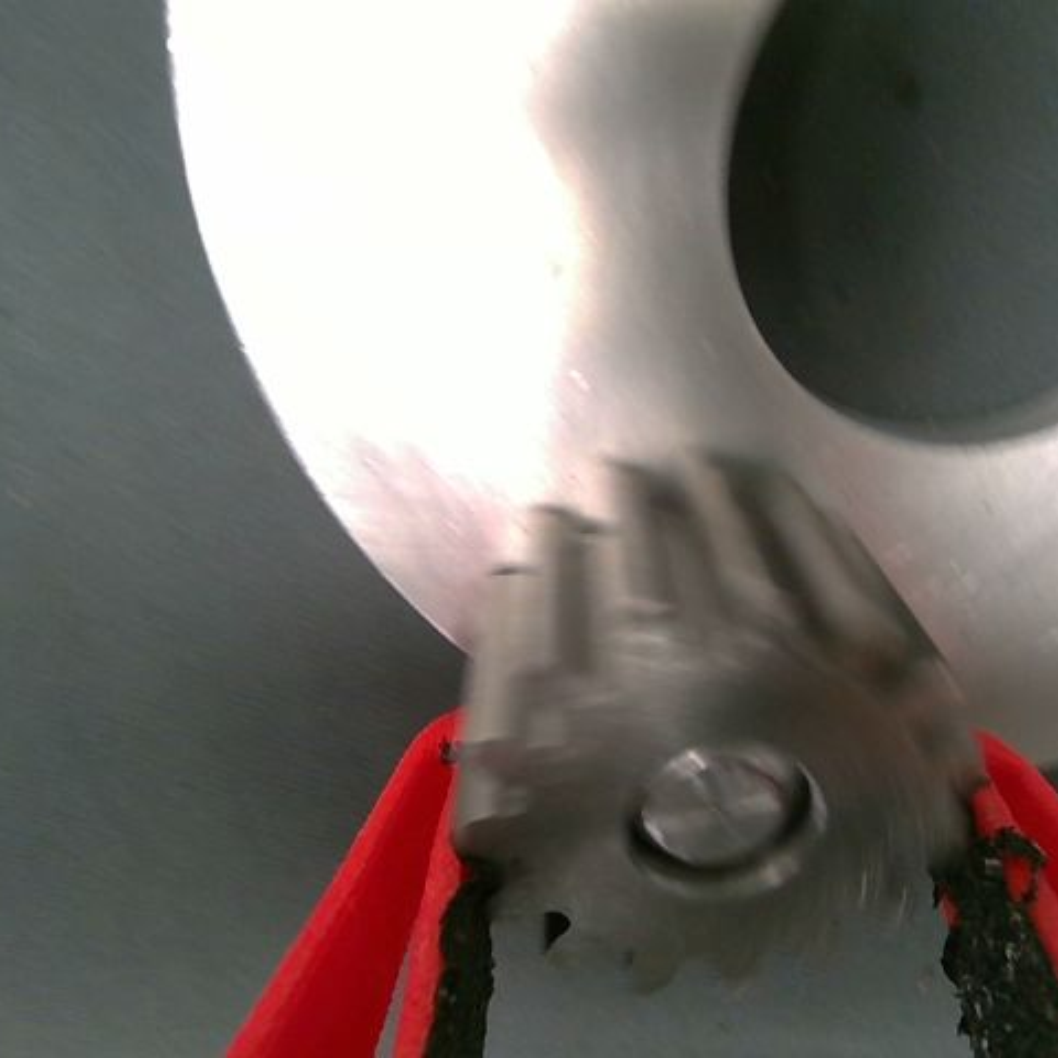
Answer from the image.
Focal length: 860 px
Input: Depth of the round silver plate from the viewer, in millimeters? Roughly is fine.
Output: 73 millimetres
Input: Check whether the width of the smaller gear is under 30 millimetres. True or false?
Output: false
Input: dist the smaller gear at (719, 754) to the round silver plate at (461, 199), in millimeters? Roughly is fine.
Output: 51 millimetres
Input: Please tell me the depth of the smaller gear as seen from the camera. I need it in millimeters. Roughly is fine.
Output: 67 millimetres
